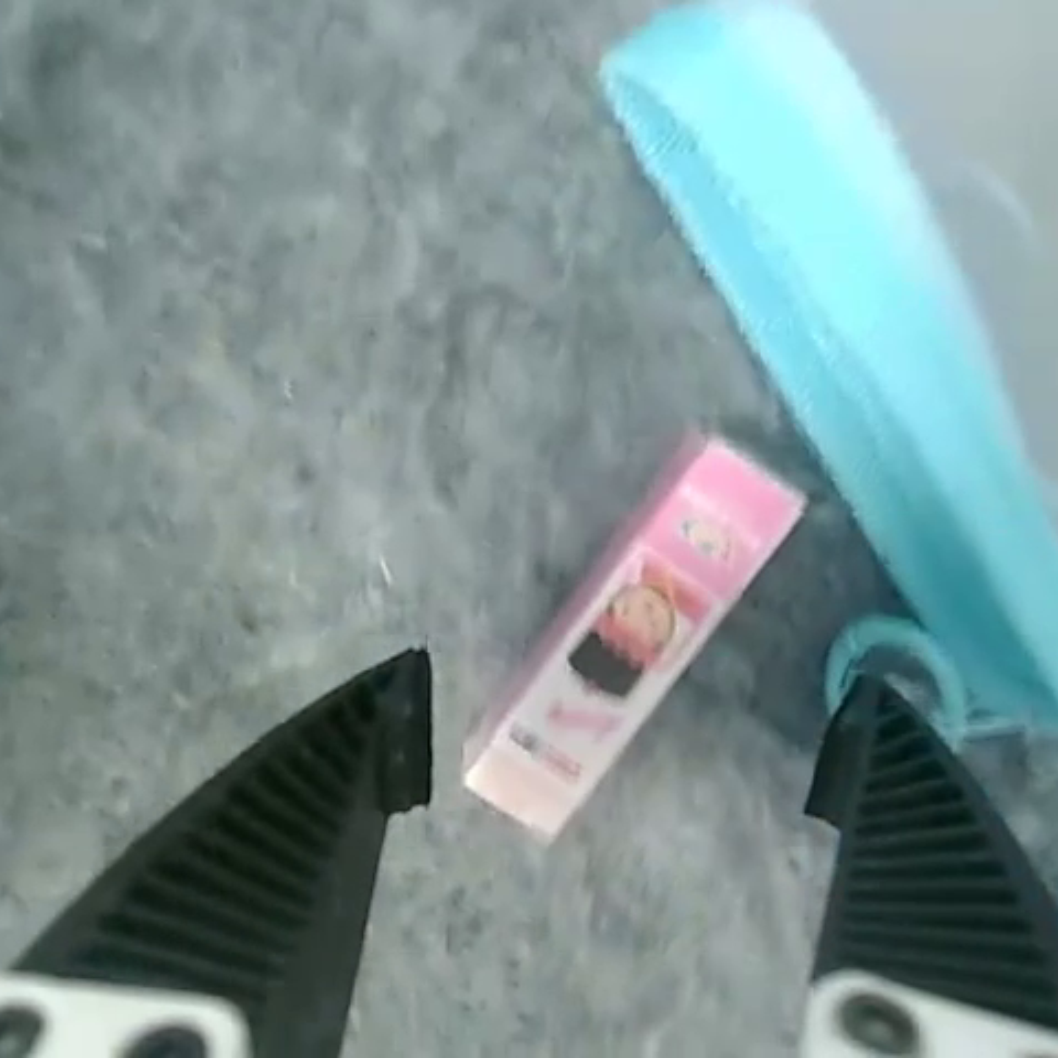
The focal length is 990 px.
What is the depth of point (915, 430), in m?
0.132
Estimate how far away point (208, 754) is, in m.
0.154
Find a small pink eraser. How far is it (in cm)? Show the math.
Pixel: (713, 519)
Edge pixels: (495, 805), (755, 463)
Size in the image = √((755 − 495)² + (805 − 463)²) = 430 px
Physical size ≈ 6.3 cm
Distance from the camera = focal length × physical size / size in the image = 990 × 6.3 / 430 = 14.5 cm
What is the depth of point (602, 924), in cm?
15.8
